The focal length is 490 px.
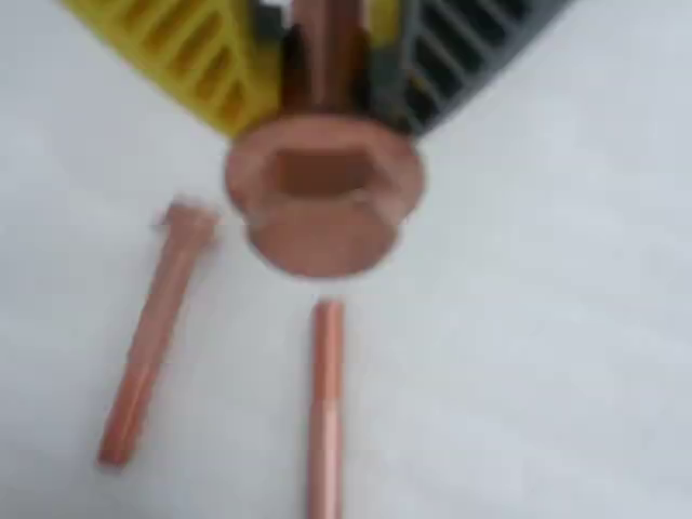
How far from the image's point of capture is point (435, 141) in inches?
11.03

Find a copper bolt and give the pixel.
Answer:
(324, 200)
